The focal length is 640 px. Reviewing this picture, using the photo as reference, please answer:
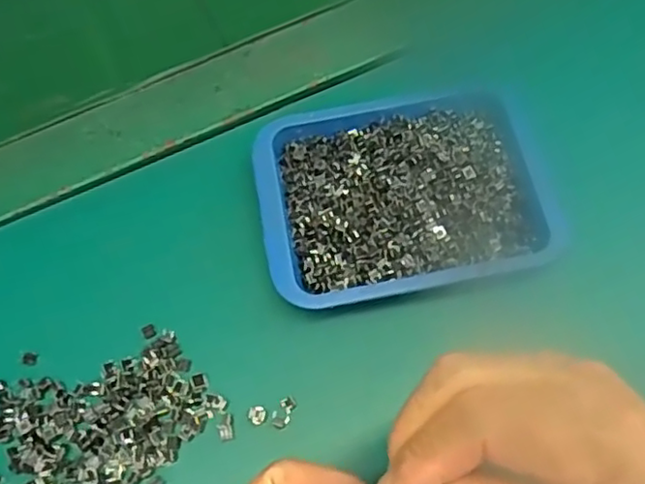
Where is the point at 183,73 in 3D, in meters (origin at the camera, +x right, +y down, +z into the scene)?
(-0.088, -0.107, 0.404)

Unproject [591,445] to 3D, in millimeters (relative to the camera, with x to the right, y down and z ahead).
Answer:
(75, 57, 179)

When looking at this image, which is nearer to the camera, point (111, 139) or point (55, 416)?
point (55, 416)

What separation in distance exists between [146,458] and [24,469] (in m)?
0.062

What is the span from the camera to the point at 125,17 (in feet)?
1.456

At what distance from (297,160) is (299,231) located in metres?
0.045

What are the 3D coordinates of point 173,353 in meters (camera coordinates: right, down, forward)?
(-0.079, 0.060, 0.342)

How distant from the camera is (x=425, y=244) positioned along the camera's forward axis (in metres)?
0.341

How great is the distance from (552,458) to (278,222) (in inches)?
7.93

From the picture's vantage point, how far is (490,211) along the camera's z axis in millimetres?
350

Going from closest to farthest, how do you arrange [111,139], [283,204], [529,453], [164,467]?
[529,453]
[164,467]
[283,204]
[111,139]

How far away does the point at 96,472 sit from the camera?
0.318 meters

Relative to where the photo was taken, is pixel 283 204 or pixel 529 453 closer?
pixel 529 453

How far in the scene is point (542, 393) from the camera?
0.614 feet

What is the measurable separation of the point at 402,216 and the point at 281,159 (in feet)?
0.262

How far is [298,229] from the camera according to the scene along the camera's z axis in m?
0.351

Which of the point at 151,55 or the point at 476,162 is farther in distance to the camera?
the point at 151,55

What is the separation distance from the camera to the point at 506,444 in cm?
18.2

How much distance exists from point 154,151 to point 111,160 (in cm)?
2.6

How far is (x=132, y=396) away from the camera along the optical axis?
331mm

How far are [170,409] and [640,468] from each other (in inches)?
8.83

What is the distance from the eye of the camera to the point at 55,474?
1.044 ft

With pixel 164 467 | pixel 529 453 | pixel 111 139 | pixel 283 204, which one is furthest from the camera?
pixel 111 139
